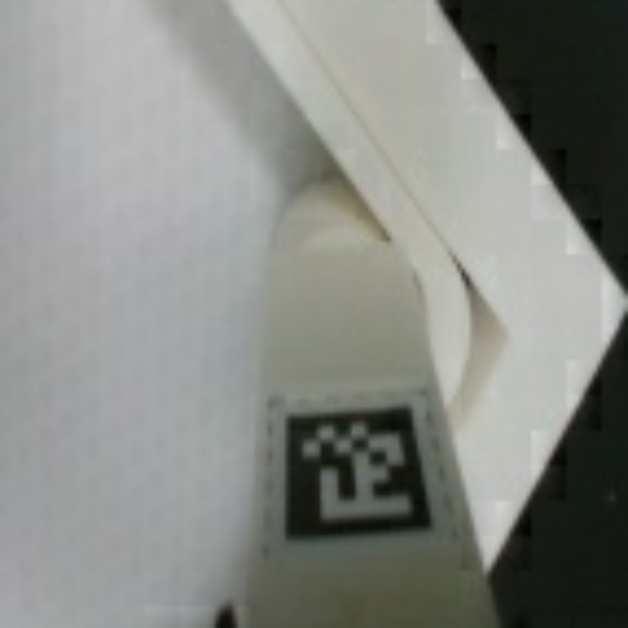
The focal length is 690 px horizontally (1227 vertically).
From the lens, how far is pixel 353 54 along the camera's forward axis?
5.63 inches

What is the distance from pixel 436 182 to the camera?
149 millimetres

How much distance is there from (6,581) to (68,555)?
0.018 meters

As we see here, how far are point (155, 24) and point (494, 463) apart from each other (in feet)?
0.328

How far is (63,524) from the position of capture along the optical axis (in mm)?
193

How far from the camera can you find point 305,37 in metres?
0.143

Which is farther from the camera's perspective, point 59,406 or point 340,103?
point 59,406

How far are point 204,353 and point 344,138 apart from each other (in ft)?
0.193

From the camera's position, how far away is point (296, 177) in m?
0.177

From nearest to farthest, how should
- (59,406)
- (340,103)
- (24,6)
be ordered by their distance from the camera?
1. (340,103)
2. (24,6)
3. (59,406)

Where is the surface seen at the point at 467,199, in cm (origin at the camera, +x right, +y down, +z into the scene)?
(3.3, -1.4, 15.0)

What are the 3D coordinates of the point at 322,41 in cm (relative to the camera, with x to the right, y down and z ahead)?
(0.2, -3.1, 14.2)

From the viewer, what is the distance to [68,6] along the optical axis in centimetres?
16.6

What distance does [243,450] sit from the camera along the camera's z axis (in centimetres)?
19.1

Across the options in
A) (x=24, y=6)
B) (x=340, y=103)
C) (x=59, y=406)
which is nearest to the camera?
(x=340, y=103)

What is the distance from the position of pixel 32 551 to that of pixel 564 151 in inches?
6.15

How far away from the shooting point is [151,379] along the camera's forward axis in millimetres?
186

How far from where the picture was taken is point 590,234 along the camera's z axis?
0.607ft

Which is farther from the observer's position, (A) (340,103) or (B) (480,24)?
(B) (480,24)

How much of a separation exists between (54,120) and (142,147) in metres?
0.021

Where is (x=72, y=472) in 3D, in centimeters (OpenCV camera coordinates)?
(-6.6, 2.4, 19.0)

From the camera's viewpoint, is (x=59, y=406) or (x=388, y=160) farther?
(x=59, y=406)
